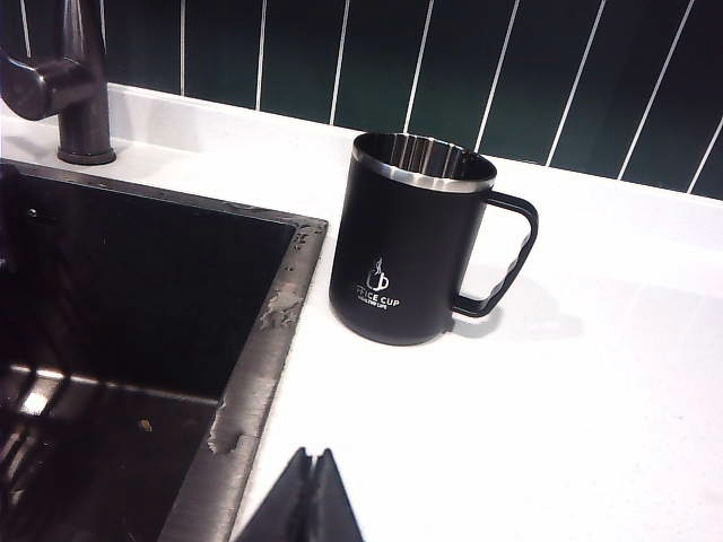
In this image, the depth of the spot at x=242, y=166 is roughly 538 mm.
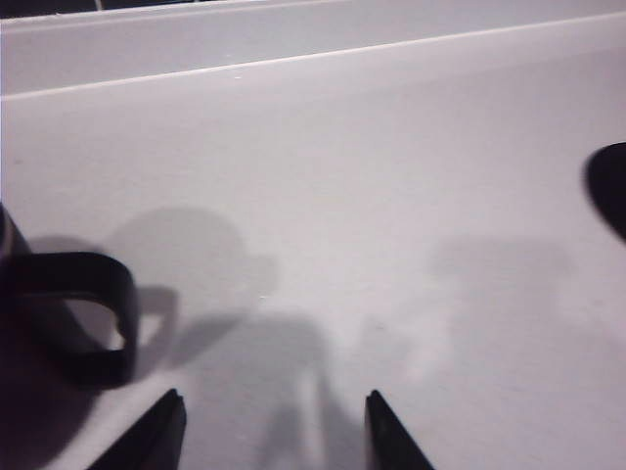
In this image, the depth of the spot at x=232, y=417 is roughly 213 mm.
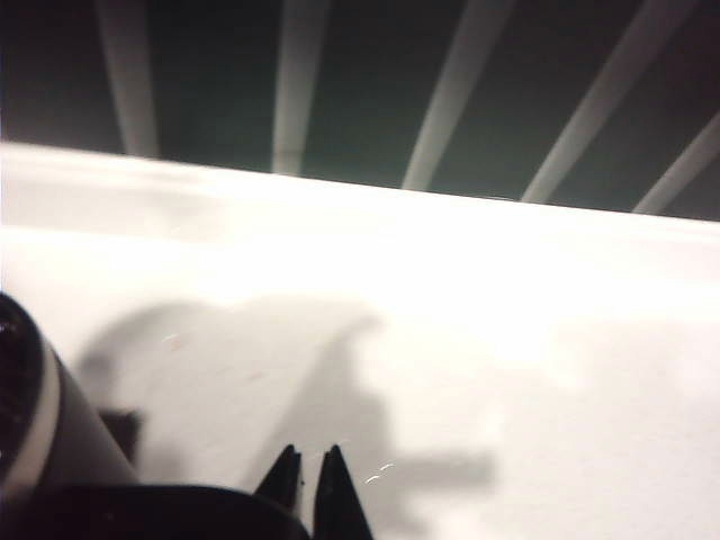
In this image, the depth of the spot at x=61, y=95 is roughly 243 mm.
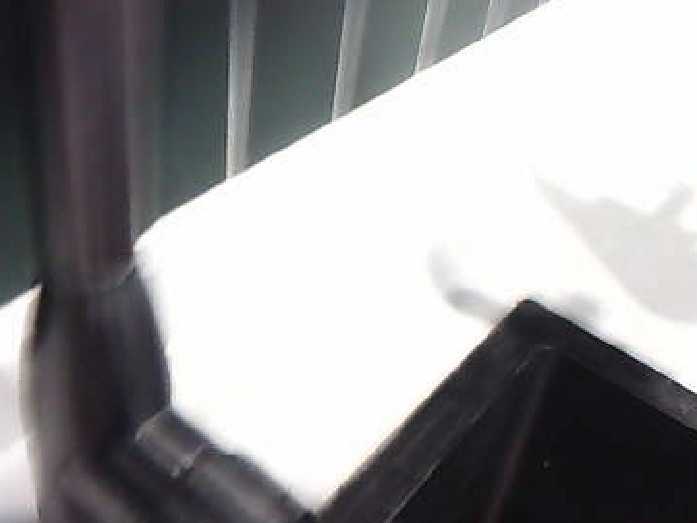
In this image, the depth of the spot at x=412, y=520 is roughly 371 mm.
